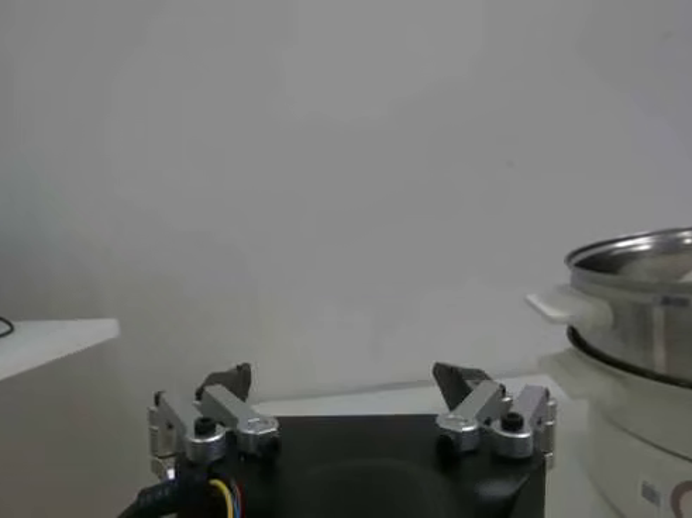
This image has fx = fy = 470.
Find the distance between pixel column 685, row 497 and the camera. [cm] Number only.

33.2

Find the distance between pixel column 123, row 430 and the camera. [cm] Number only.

82.7

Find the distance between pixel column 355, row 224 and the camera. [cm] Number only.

73.1

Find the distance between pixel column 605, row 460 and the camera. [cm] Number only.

40.0

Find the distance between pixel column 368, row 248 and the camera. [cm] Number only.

73.4

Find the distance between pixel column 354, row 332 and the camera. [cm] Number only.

75.7

